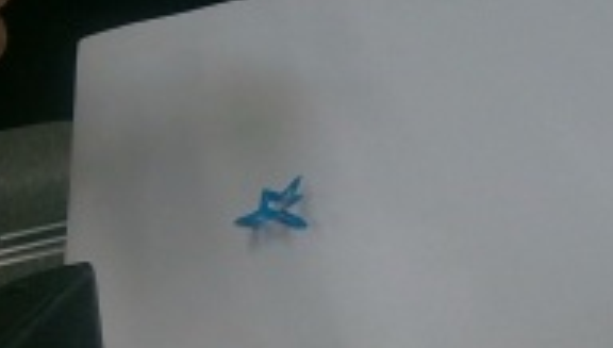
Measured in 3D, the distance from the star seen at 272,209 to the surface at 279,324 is 5.8 cm.
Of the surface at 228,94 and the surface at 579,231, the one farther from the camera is the surface at 228,94.
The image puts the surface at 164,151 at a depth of 31.4 cm.
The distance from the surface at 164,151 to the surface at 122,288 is 8.0 cm.
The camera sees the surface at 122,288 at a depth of 25.3 cm.
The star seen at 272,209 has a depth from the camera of 27.5 cm.
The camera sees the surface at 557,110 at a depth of 30.2 cm.
